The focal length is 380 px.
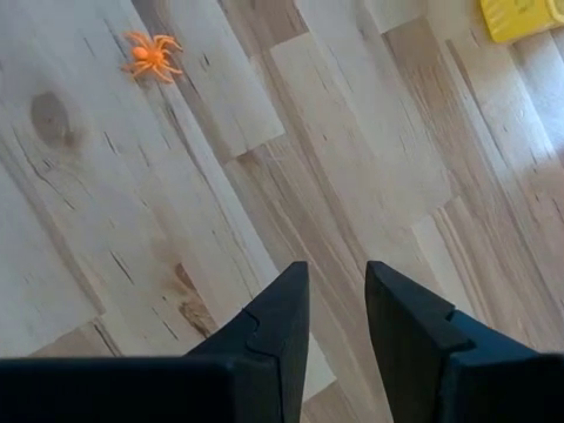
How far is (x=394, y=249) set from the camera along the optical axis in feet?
0.780

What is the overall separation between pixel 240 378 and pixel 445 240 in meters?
0.238

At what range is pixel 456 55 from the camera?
10.04 inches

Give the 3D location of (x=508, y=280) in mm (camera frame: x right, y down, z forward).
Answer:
(157, 48, 253)

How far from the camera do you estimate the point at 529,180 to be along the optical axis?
262 mm

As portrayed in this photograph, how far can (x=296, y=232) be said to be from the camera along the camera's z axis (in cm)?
22.6

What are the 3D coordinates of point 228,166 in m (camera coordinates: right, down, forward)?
(-0.030, -0.026, 0.220)

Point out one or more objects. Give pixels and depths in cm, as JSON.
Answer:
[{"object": "orange spider", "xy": [149, 54], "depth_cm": 21.3}]

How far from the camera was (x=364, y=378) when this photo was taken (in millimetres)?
229

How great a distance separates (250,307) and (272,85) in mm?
179

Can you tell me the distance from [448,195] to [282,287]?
7.79 inches

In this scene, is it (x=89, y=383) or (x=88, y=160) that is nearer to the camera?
(x=89, y=383)

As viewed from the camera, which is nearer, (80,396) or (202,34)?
(80,396)

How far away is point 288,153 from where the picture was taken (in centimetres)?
22.7

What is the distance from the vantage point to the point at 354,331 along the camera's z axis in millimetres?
229

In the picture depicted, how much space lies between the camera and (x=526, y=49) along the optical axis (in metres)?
0.268

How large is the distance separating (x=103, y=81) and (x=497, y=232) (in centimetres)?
26.2
